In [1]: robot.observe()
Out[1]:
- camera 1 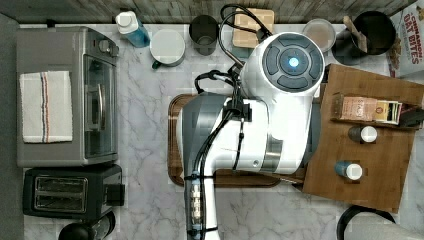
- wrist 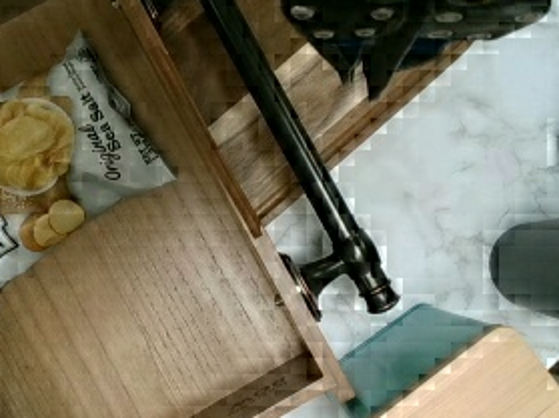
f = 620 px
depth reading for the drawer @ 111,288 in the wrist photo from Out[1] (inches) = 18.2
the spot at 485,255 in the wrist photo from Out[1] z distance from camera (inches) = 20.7
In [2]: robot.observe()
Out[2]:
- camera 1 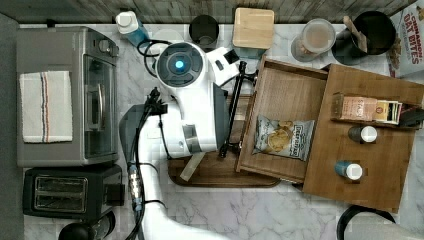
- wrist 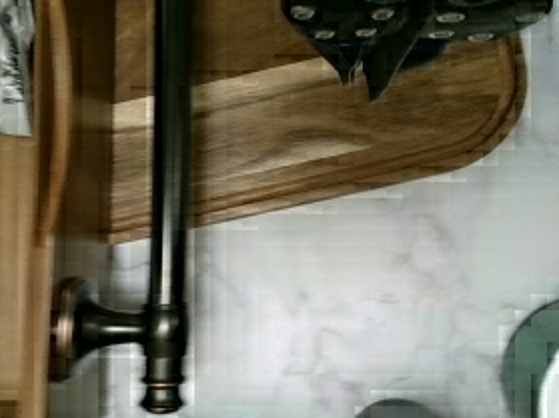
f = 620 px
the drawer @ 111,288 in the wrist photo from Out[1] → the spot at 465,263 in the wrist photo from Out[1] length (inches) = 11.3
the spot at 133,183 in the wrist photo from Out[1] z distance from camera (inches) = 17.2
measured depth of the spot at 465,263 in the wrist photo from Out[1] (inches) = 20.7
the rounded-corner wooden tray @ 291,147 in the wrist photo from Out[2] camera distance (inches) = 15.5
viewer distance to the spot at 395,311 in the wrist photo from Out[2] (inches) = 15.9
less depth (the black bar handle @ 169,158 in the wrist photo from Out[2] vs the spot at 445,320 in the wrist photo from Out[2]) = black bar handle @ 169,158 in the wrist photo from Out[2]
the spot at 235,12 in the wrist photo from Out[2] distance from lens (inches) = 15.6
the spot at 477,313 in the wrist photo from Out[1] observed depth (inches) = 20.7
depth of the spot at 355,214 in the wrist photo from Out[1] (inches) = 20.2
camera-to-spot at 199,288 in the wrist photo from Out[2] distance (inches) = 16.0
